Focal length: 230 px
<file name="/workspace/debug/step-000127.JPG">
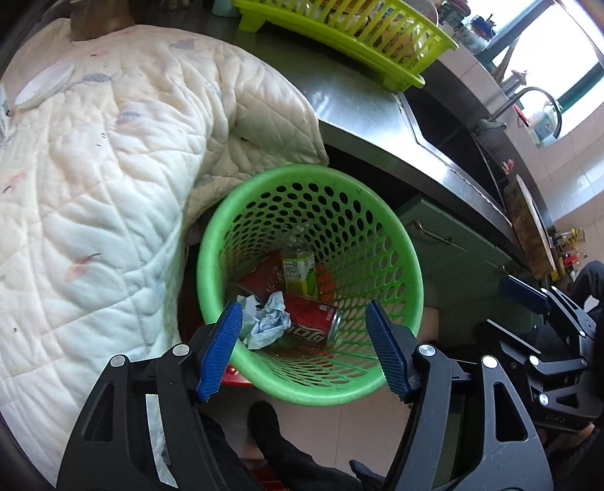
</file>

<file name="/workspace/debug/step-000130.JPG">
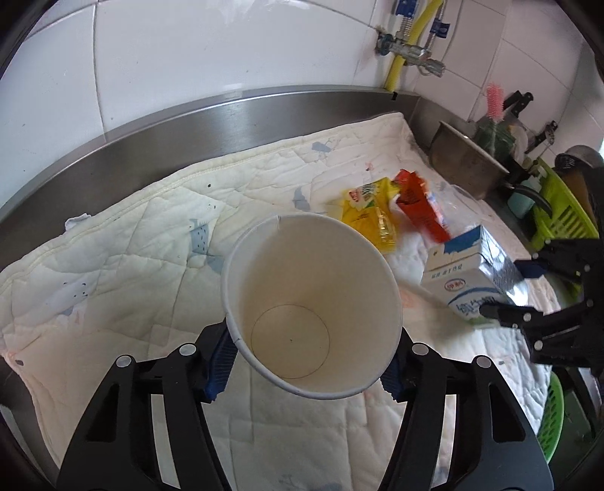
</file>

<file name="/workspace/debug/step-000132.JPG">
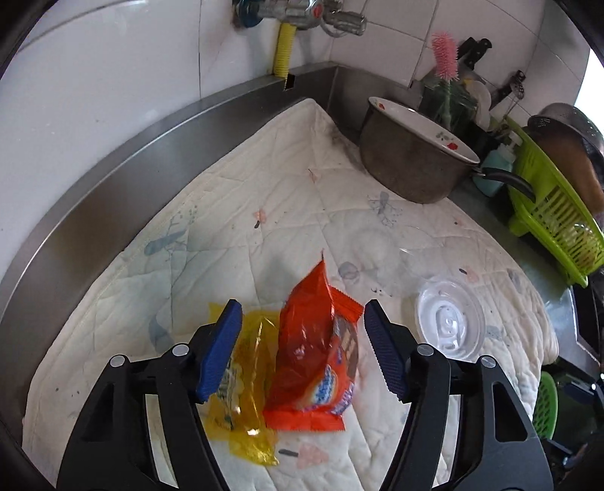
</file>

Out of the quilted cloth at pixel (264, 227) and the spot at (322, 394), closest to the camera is the spot at (322, 394).
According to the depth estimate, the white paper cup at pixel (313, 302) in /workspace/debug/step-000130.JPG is 130 millimeters from the camera.
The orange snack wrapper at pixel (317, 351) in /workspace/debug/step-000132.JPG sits 116 millimeters from the camera.
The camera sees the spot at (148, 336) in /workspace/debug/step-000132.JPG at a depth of 150 millimeters.
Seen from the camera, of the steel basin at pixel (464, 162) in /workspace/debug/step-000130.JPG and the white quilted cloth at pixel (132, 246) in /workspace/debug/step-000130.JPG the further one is the steel basin.
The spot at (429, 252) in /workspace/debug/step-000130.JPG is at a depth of 178 millimeters.
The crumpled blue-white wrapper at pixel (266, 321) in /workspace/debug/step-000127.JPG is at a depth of 289 millimeters.
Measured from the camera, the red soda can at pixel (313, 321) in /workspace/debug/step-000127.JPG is 324 millimeters away.
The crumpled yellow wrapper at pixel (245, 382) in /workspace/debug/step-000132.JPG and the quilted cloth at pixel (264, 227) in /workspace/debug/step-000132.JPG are 159 millimeters apart.
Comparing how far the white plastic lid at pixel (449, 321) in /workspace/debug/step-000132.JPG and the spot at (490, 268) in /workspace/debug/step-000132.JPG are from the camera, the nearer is the white plastic lid at pixel (449, 321) in /workspace/debug/step-000132.JPG.
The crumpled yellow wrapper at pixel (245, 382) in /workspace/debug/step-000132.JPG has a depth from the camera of 106 millimeters.
